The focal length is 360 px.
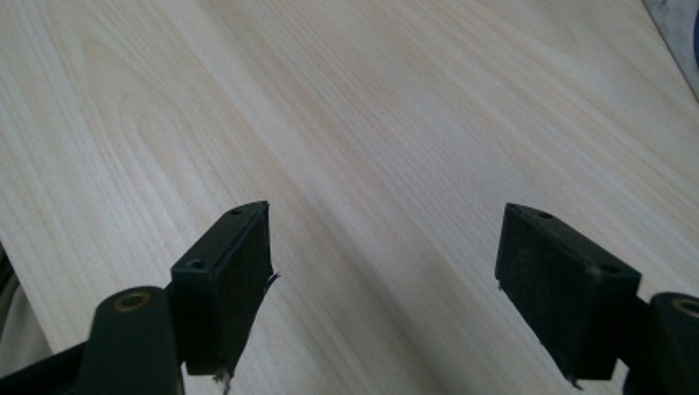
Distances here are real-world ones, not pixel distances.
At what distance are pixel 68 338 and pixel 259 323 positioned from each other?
2.75 inches

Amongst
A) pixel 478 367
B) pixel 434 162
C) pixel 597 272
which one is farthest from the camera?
pixel 434 162

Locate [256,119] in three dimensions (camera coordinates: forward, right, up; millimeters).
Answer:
(150, -39, 33)

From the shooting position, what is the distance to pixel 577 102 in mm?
146

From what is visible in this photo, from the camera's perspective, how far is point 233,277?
7.5cm

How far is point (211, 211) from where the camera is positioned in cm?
14.0

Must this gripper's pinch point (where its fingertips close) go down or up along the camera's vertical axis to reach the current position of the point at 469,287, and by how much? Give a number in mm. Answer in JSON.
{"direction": "down", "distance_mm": 26}

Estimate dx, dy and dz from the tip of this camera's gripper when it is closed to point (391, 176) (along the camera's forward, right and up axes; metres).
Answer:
(0.028, 0.008, 0.015)

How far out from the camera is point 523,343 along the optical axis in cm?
12.2

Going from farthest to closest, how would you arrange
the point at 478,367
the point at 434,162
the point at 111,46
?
the point at 111,46
the point at 434,162
the point at 478,367

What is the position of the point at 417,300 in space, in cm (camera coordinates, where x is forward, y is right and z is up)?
(12.7, 2.5, -3.7)

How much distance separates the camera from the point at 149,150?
14.8cm

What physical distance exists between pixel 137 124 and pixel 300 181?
7.6 centimetres

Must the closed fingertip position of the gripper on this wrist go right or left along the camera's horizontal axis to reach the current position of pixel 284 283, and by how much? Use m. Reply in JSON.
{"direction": "left", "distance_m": 0.032}

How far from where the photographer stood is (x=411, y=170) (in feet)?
0.46

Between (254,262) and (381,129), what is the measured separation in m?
0.08

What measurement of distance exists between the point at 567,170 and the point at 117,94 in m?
0.19

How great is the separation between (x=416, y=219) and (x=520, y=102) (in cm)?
6.7

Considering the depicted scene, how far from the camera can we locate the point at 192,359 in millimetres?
70

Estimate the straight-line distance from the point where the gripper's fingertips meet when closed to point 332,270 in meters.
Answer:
0.03

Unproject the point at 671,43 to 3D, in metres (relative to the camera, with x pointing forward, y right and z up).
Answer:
(0.150, 0.135, 0.065)

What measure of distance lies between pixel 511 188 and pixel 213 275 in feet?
0.38

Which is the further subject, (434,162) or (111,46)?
(111,46)

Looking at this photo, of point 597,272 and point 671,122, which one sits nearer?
point 597,272

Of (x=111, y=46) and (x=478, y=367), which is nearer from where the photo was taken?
(x=478, y=367)

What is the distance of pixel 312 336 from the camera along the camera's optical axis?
0.12 m

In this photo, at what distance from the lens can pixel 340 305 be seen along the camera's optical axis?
0.420ft
